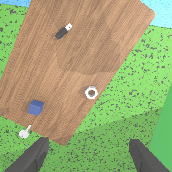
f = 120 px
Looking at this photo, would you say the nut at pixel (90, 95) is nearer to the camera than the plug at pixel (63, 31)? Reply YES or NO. NO
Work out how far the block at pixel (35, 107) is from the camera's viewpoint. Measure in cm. 28 cm
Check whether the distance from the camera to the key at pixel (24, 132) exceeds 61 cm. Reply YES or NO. NO
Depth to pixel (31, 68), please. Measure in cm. 27 cm
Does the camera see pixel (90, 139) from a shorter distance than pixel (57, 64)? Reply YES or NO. NO
